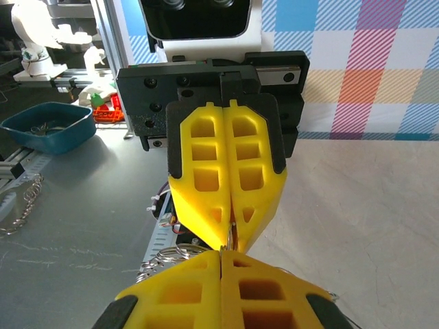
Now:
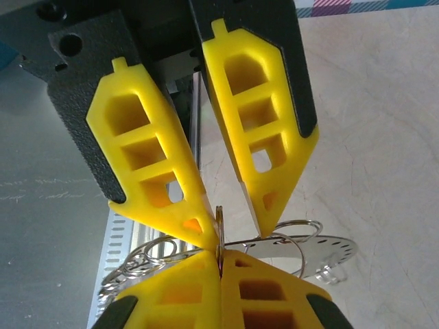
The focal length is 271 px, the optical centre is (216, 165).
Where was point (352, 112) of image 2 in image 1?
[371, 221]
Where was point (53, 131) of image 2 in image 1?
[96, 207]
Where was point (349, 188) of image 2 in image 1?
[375, 297]
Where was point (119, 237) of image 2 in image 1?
hidden
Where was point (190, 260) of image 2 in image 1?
on the gripper
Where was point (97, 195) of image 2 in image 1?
[123, 270]
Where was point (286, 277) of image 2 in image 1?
on the gripper
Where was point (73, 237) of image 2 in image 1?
[91, 311]
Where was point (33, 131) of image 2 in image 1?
[79, 205]
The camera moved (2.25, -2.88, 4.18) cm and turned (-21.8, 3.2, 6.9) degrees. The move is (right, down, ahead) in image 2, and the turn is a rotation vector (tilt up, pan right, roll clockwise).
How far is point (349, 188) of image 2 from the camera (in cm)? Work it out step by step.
Match in image 1: (375, 297)
Lens distortion: small
Without the rotation = (375, 297) rotated by (21.8, -3.2, -6.9) degrees = (350, 167)
Shift in y = 167 − 188 = -21 px
Pixels from centre = 167 − 165 = 2 px
Depth = (focal length × move down − pixels from centre × move ahead) ÷ shift = (271 × (-2.88) − 2 × 4.18) ÷ (-21) = (-780.48 − 8.36) ÷ (-21) = -788.84 ÷ (-21) = 37.6 cm
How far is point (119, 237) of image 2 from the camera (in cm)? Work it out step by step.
Match in image 1: hidden, so can't triangulate
Depth by eye ≈ 38.1 cm
